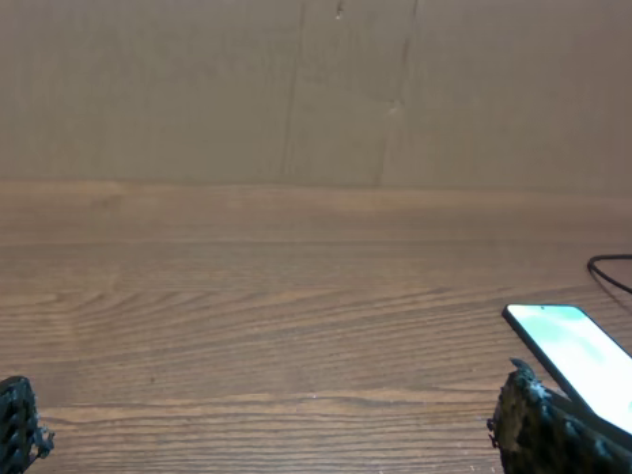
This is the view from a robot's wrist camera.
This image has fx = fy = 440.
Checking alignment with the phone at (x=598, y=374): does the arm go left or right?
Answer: right
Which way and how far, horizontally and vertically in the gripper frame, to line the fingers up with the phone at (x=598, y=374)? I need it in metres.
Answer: right 0.269 metres and down 0.167 metres
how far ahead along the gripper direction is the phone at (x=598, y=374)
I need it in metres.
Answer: 0.191 metres
